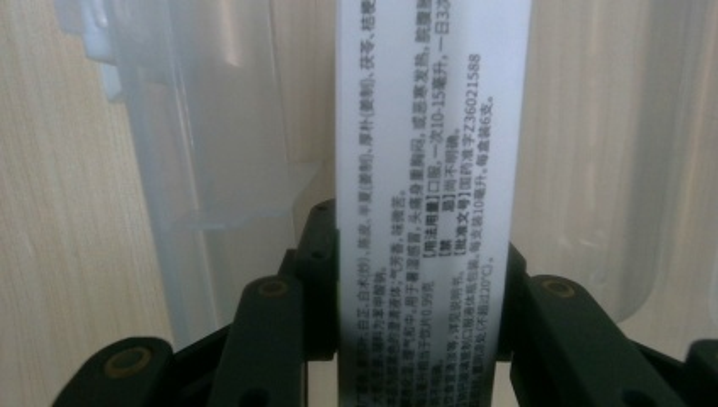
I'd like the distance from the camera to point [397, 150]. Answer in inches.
2.4 inches or so.
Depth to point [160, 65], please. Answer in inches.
I'd say 6.0 inches.
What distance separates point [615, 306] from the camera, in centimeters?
That's 19.4 centimeters.
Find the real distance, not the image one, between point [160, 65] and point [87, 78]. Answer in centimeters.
My estimate is 3.5 centimeters.
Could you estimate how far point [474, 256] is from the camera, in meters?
0.067 meters or so.
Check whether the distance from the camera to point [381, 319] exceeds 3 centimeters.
yes
